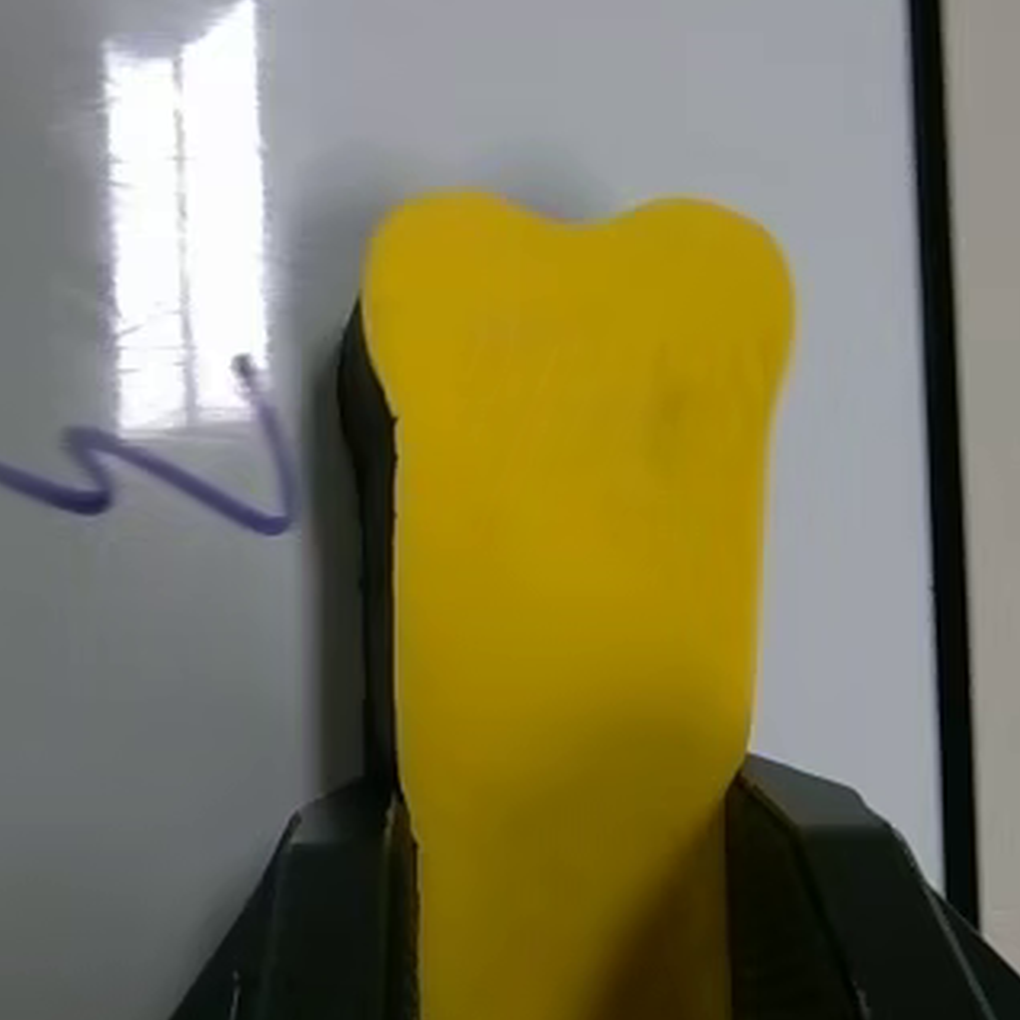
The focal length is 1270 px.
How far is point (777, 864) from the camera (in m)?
0.083
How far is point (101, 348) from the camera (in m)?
0.102
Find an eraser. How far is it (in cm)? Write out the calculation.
Location: (569, 569)
Edge pixels: (386, 644), (758, 644)
Size in pixels = 758 - 386 = 372 px
Physical size ≈ 2.8 cm
Distance from the camera = focal length * physical size / size in pixels = 1270 * 2.8 / 372 = 9.6 cm
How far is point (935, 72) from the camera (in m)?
0.123
